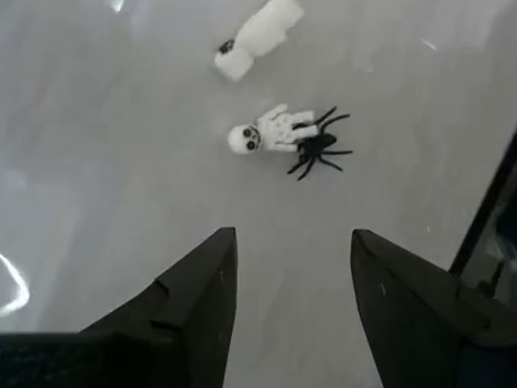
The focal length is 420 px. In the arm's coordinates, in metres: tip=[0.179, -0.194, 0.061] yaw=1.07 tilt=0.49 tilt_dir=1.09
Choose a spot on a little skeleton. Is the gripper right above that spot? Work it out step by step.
Little skeleton: pixel (273, 132)
Going straight down, the gripper lands at: (207, 175)
Offset right in the image ≈ 0.027 m
Offset up in the image ≈ 0.015 m
Image right, in the arm's axes = (cos(yaw), sin(yaw)) = (cos(1.07), sin(1.07)) = (0.480, 0.877)
Image up, in the arm's axes = (-sin(yaw), cos(yaw)) = (-0.877, 0.480)
Move = offset right × image right + offset up × image up = 0.027 × (0.480, 0.877) + 0.015 × (-0.877, 0.480) = (0.000, 0.031) m
New position = tip + move = (0.179, -0.194) + (0.000, 0.031) = (0.179, -0.163) m
Distance to move = √(0.000² + 0.031²) = 0.031 m
Lined up (within 0.02 m)? 0.031 ≥ 0.02, so no
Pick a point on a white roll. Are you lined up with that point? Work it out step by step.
White roll: pixel (259, 36)
Going straight down, the gripper lands at: (207, 175)
Offset right in the image ≈ 0.017 m
Offset up in the image ≈ 0.052 m
Image right, in the arm's axes = (cos(yaw), sin(yaw)) = (cos(1.07), sin(1.07)) = (0.480, 0.877)
Image up, in the arm's axes = (-sin(yaw), cos(yaw)) = (-0.877, 0.480)
Move = offset right × image right + offset up × image up = 0.017 × (0.480, 0.877) + 0.052 × (-0.877, 0.480) = (-0.037, 0.040) m
New position = tip + move = (0.179, -0.194) + (-0.037, 0.040) = (0.142, -0.154) m
Distance to move = √((-0.037)² + 0.040²) = 0.054 m
Lined up (within 0.02 m)? 0.054 ≥ 0.02, so no
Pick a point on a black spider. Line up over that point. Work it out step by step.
Black spider: pixel (317, 156)
Going straight down, the gripper lands at: (207, 175)
Offset right in the image ≈ 0.050 m
Offset up in the image ≈ 0.001 m
Image right, in the arm's axes = (cos(yaw), sin(yaw)) = (cos(1.07), sin(1.07)) = (0.480, 0.877)
Image up, in the arm's axes = (-sin(yaw), cos(yaw)) = (-0.877, 0.480)
Move = offset right × image right + offset up × image up = 0.050 × (0.480, 0.877) + 0.001 × (-0.877, 0.480) = (0.023, 0.044) m
New position = tip + move = (0.179, -0.194) + (0.023, 0.044) = (0.202, -0.150) m
Distance to move = √(0.023² + 0.044²) = 0.050 m
Lined up to begin with (within 0.02 m)? 0.050 ≥ 0.02, so no
